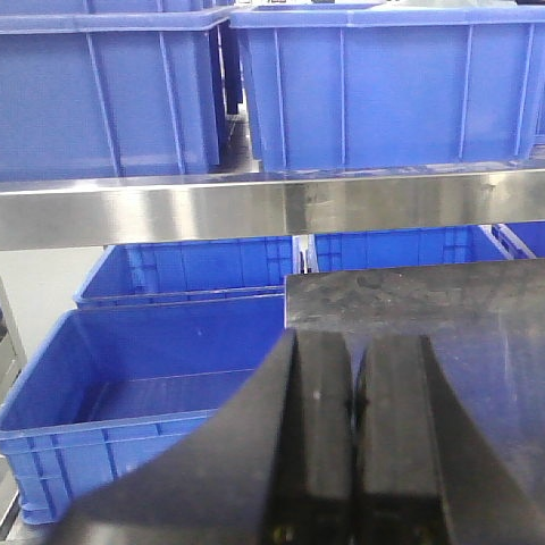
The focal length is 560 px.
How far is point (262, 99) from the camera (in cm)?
61.5
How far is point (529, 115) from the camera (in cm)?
63.8
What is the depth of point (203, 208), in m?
0.558
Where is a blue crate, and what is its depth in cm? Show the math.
Pixel: (345, 80)
Opposite edges: (246, 88), (543, 81)
Apparent size = sqrt((543 - 246)^2 + (88 - 81)^2) = 297 px
Real size ≈ 32.9 cm
Depth = focal length * real size / apparent size = 560 * 32.9 / 297 = 62.0 cm
